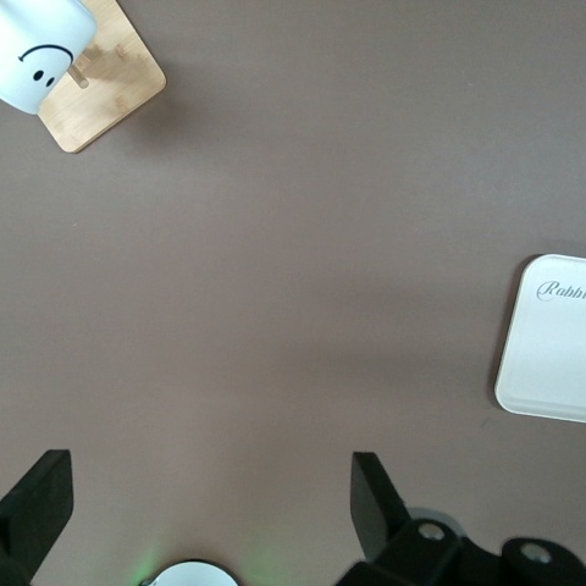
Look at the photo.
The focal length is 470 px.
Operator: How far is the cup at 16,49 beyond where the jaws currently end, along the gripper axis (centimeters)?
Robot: Roughly 18 centimeters ahead of the tips.
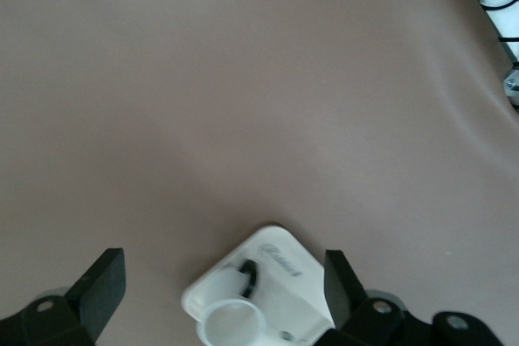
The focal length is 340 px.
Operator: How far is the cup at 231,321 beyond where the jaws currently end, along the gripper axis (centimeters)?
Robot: Roughly 35 centimeters ahead of the tips.
